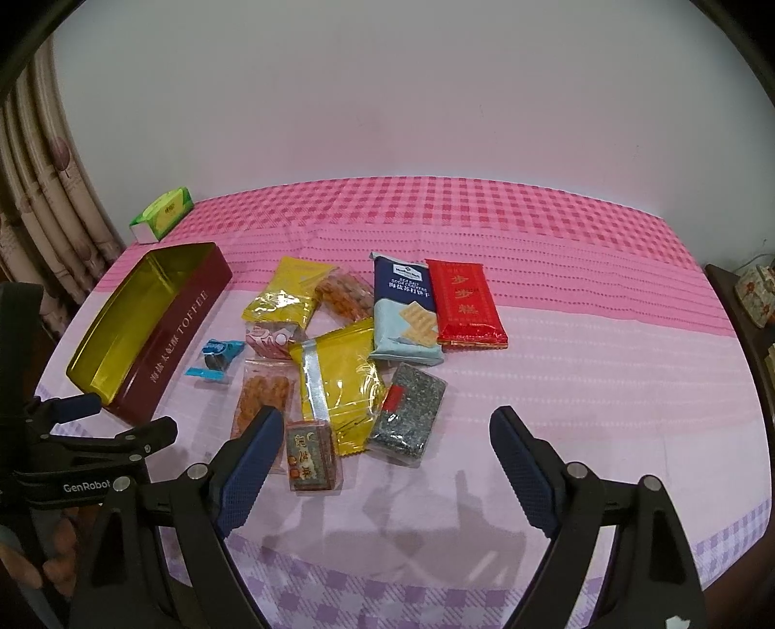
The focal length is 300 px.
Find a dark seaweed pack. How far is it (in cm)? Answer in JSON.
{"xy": [410, 419], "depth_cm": 17.7}
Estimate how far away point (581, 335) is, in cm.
23.5
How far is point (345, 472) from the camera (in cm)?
18.7
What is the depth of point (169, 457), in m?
0.195
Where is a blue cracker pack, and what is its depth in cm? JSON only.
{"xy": [405, 310], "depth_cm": 23.9}
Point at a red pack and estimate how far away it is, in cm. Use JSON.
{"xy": [465, 303], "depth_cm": 25.2}
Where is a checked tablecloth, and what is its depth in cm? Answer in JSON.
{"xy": [581, 368], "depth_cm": 21.5}
